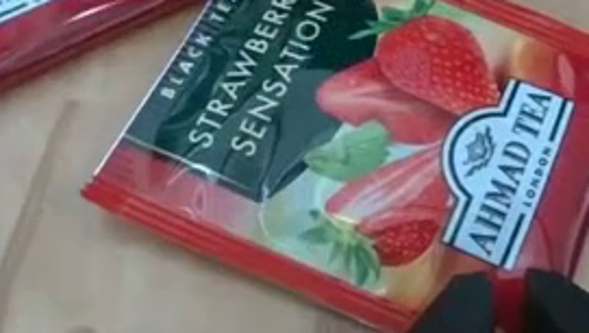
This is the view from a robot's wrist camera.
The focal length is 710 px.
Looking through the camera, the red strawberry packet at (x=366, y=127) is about 0.12 m away.
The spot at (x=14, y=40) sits 0.13 m from the camera.
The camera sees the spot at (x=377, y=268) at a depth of 0.11 m.
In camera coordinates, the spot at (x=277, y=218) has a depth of 0.11 m.
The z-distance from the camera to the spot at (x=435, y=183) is 0.11 m.
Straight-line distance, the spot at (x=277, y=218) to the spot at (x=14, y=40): 0.06 m.
